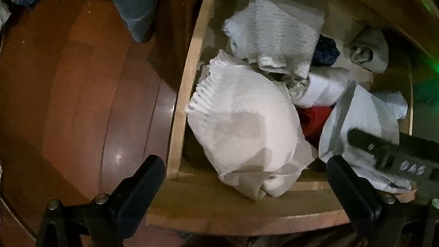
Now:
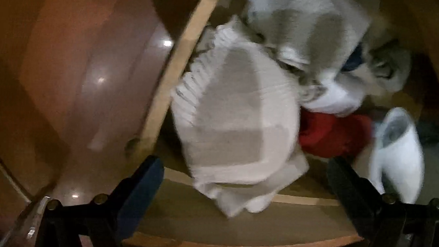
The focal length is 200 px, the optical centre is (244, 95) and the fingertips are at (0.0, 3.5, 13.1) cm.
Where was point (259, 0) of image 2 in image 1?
[235, 32]
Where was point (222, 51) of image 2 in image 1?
[216, 75]
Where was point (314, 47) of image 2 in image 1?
[285, 51]
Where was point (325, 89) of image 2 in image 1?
[308, 82]
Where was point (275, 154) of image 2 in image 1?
[282, 143]
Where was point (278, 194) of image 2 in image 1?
[296, 181]
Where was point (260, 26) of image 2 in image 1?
[241, 51]
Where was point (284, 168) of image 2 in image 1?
[294, 156]
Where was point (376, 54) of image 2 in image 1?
[352, 46]
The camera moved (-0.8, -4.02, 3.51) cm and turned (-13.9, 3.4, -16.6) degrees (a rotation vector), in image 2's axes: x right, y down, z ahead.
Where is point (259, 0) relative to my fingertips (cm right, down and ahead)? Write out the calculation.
In image 1: (235, 32)
Lens distortion: too large to triangulate
Depth by eye ≈ 15.9 cm
Right of the camera ≈ 1.3 cm
Down from the camera ≈ -8.2 cm
From the fingertips = (right, down, depth) − fingertips = (1.3, -8.2, 15.9) − (0.0, 3.5, 13.1) = (1.3, -11.7, 2.8) cm
Between the fingers? no
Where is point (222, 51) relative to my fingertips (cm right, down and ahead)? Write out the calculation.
In image 1: (216, 75)
Lens distortion: small
Corrected for the turn = (216, 75) rotated by (13.9, -3.4, 16.6) degrees = (217, 14)
Disparity in y = 14 − 51 = -37 px
Pixels from centre = 14 − 95 = -81 px
Depth = (focal length × move down − pixels from centre × move ahead) ÷ disparity = (200 × (-4.02) − (-81) × 3.51) ÷ (-37) = (-804 − (-284.31)) ÷ (-37) = -519.69 ÷ (-37) = 14.0 cm
Right of the camera = (x − centre x) × depth ÷ focal length = (222 − 244) × 14.0 ÷ 200 = -1.5 cm
Down from the camera = (y − centre y) × depth ÷ focal length = (51 − 95) × 14.0 ÷ 200 = -3.1 cm
From the fingertips = (right, down, depth) − fingertips = (-1.5, -3.1, 14.0) − (0.0, 3.5, 13.1) = (-1.5, -6.6, 0.9) cm
Between the fingers? no
